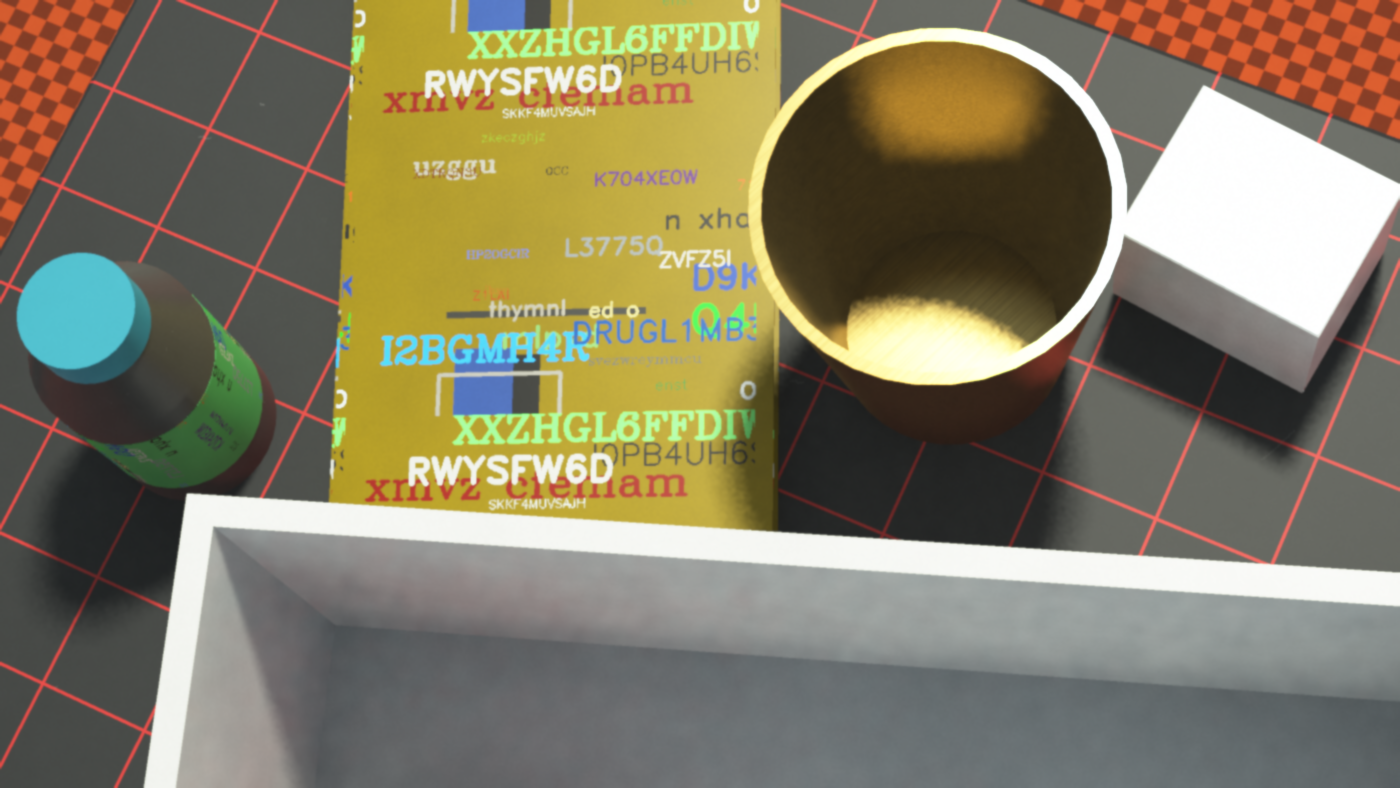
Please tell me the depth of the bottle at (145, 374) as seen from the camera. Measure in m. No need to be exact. 0.71 metres.
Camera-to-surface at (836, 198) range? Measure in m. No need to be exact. 0.74 metres.
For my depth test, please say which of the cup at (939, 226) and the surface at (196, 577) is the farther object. The cup at (939, 226).
